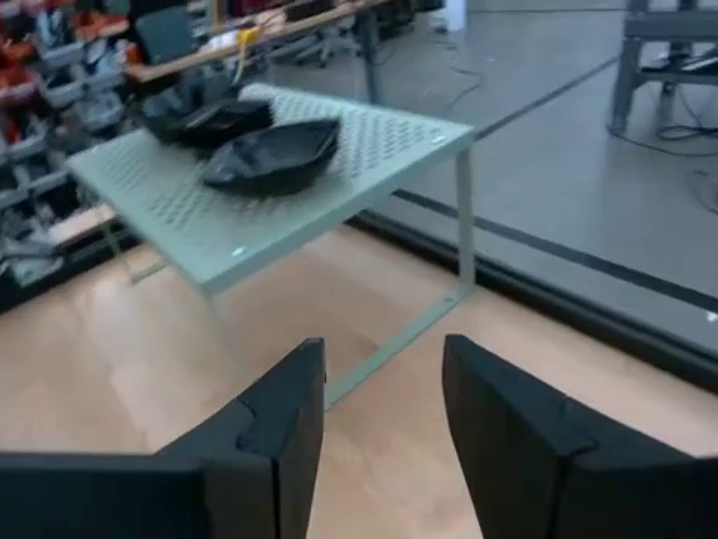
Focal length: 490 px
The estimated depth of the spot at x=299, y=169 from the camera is 30.0 cm.
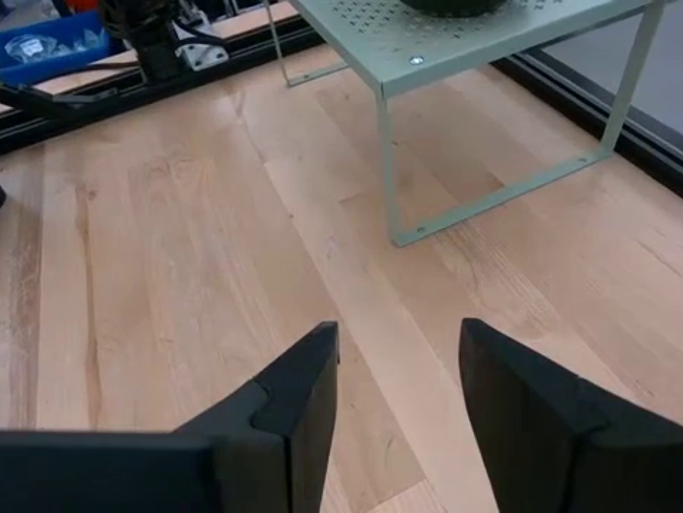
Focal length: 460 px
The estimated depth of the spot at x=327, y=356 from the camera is 8.4 cm.
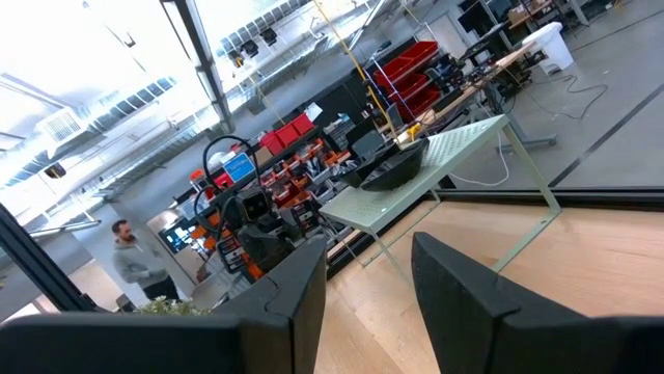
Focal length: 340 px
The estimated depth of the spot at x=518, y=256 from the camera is 42.0 cm.
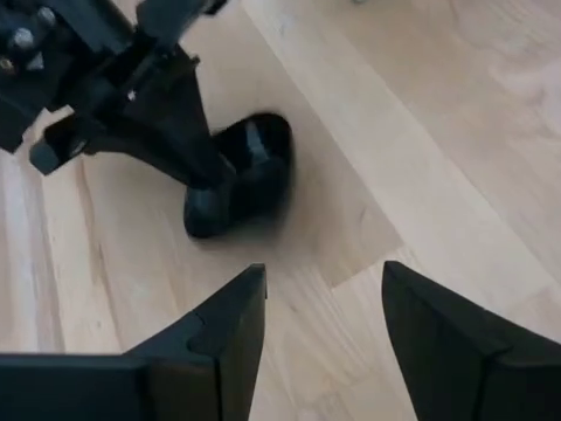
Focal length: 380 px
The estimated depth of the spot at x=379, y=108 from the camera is 23.7 cm.
